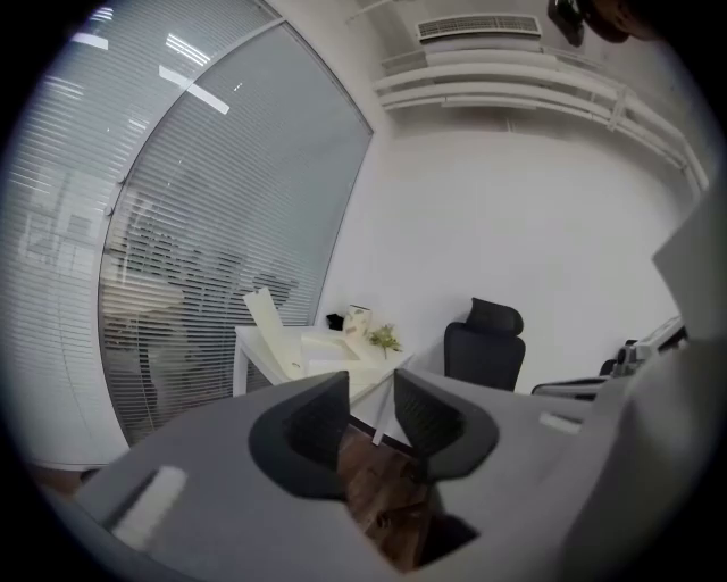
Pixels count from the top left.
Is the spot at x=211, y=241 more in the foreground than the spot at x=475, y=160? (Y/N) Y.
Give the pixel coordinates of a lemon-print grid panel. Not in this picture.
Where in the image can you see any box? x=299, y=348
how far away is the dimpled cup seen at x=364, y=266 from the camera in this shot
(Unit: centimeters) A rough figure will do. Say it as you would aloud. Not found.
